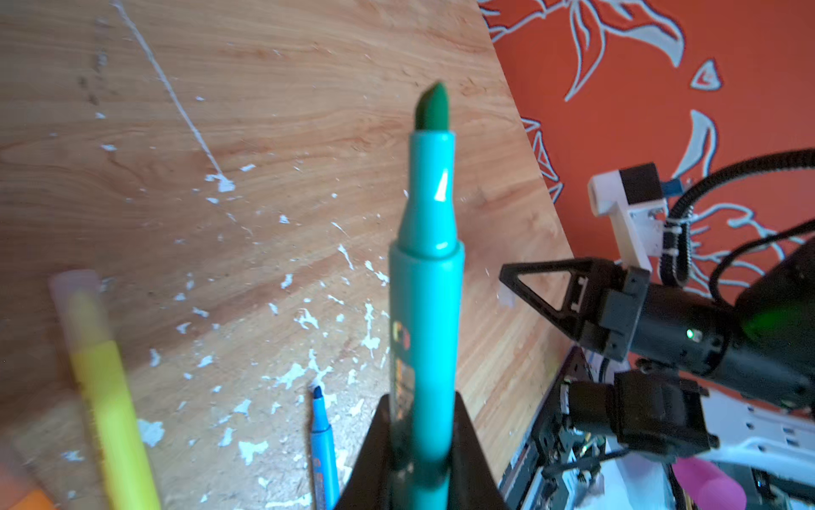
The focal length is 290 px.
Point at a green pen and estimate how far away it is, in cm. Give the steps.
Pixel: (425, 248)
Opposite edges: (390, 296), (461, 296)
Span in the image = 461 − 390 = 71 px
Actual span ≈ 1.4 cm
Distance = focal length × actual span ÷ span in the image = 290 × 1.4 ÷ 71 = 5.7 cm
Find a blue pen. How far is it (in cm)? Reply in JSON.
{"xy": [324, 457], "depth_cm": 18.9}
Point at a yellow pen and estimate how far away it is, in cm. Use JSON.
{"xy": [74, 285], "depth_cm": 14.3}
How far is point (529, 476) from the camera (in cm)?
34.0
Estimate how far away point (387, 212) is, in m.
0.289
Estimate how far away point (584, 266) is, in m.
0.257
